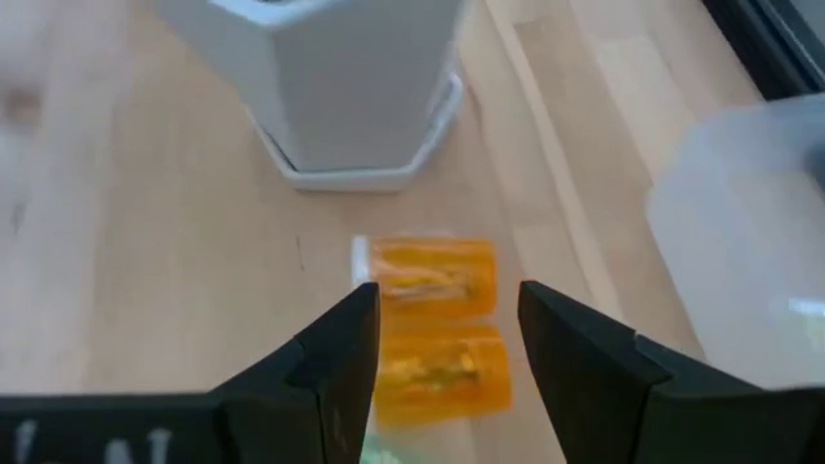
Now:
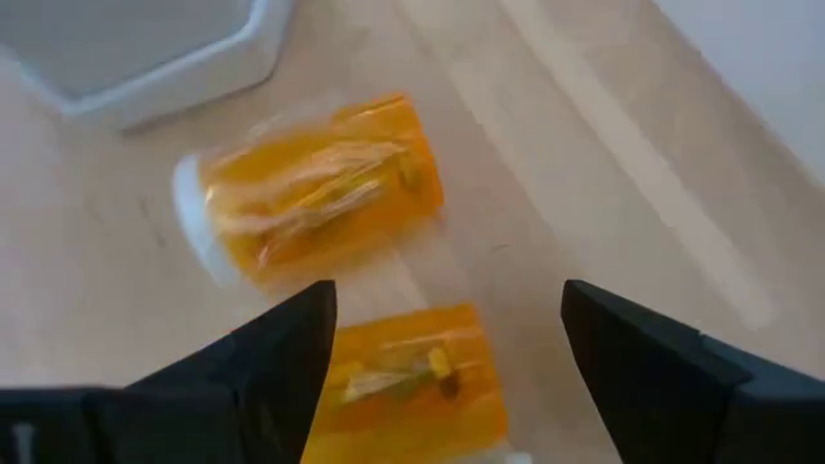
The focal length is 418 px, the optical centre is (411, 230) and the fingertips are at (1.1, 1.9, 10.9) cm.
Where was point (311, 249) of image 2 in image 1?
[418, 311]
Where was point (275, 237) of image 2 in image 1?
[400, 299]
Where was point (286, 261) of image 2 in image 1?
[404, 313]
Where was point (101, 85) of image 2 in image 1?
[309, 169]
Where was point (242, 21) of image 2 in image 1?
[405, 163]
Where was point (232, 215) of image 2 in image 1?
[380, 280]
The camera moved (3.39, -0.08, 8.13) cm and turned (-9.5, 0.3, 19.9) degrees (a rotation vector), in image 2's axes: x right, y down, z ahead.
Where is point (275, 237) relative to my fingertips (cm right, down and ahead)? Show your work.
Same point in image 1: (400, 299)
Lens distortion: small
Without the rotation = (400, 299) rotated by (9.5, -0.3, -19.9) degrees = (410, 230)
Disparity in x = 410 - 275 = 135 px
Pixels from centre = 410 - 411 = -1 px
Depth = (focal length * move right - pixels from centre * move ahead) / disparity = (418 * 3.39 - (-1) * 8.13) / 135 = (1417.02 - (-8.13)) / 135 = 1425.15 / 135 = 10.6 cm
Right of the camera = (x - centre x) * depth / focal length = (275 - 411) * 10.6 / 418 = -3.4 cm
Down from the camera = (y - centre y) * depth / focal length = (237 - 230) * 10.6 / 418 = 0.2 cm
Offset = (right, down, depth) - fingertips = (-3.4, 0.2, 10.6) - (1.1, 1.9, 10.9) = (-4.5, -1.7, -0.3) cm
If I closed now, would that point be between the fingertips? maybe
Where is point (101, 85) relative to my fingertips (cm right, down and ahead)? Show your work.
Same point in image 1: (309, 169)
Lens distortion: small
Without the rotation = (309, 169) rotated by (9.5, -0.3, -19.9) degrees = (276, 138)
Disparity in x = 276 - 101 = 175 px
Pixels from centre = 276 - 411 = -135 px
Depth = (focal length * move right - pixels from centre * move ahead) / disparity = (418 * 3.39 - (-135) * 8.13) / 175 = (1417.02 - (-1097.55)) / 175 = 2514.57 / 175 = 14.4 cm
Right of the camera ≈ -10.8 cm
Down from the camera ≈ -5.1 cm
Offset = (right, down, depth) - fingertips = (-10.8, -5.1, 14.4) - (1.1, 1.9, 10.9) = (-11.9, -7.0, 3.5) cm
If I closed now, would that point be between the fingertips? no
